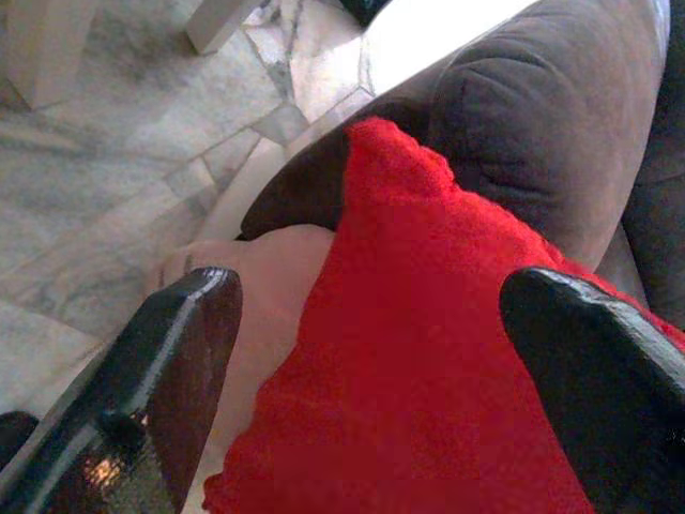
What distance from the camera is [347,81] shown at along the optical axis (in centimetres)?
96.7

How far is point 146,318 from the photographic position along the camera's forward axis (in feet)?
0.233

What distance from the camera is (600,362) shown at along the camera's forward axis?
0.228 ft

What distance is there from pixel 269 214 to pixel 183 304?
507mm

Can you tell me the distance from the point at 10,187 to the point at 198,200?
0.827 feet

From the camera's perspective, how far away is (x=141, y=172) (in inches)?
26.52

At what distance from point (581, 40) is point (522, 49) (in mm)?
69

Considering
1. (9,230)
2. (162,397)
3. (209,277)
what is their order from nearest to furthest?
1. (162,397)
2. (209,277)
3. (9,230)

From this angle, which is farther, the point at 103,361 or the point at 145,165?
the point at 145,165

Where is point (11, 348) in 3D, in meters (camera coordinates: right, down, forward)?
(-0.426, 0.116, 0.548)

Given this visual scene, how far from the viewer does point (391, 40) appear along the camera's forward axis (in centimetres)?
107.4

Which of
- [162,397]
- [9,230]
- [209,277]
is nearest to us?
[162,397]

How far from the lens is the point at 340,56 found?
961 mm

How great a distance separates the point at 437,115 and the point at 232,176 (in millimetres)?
526

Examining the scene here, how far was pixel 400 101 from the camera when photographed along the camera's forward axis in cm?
37.6

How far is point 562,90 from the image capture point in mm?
304

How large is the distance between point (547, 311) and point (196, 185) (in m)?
0.715

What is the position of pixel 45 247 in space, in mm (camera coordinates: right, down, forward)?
(-407, -13, 584)

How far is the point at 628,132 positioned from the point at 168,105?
65.3 cm

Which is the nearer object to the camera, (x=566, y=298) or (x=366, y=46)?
(x=566, y=298)

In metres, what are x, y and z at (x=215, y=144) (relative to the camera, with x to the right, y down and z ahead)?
(-0.227, -0.199, 0.756)

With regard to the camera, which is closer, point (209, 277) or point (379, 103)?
point (209, 277)

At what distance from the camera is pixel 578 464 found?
7.6 centimetres
